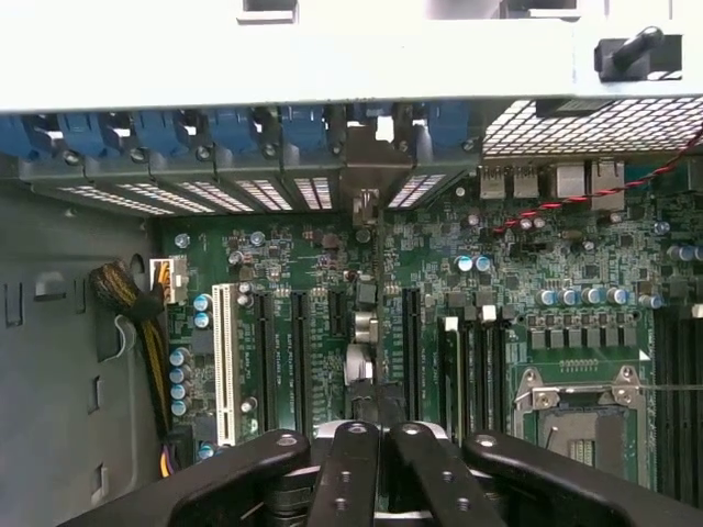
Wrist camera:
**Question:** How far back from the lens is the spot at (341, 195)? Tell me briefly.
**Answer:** It's about 182 millimetres away.

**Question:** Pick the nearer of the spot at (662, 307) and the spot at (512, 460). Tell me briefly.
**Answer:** The closer one is the spot at (512, 460).

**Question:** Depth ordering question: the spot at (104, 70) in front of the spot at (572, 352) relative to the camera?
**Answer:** Yes.

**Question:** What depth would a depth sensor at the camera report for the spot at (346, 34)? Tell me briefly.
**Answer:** I'd say 91 millimetres.

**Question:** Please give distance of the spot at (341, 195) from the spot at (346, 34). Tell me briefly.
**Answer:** It's about 93 millimetres.

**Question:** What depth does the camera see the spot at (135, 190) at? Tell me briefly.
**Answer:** Roughly 156 millimetres.

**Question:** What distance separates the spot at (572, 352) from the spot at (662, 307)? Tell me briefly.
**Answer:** I get 58 millimetres.

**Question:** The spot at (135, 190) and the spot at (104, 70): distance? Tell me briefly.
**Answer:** ~72 millimetres

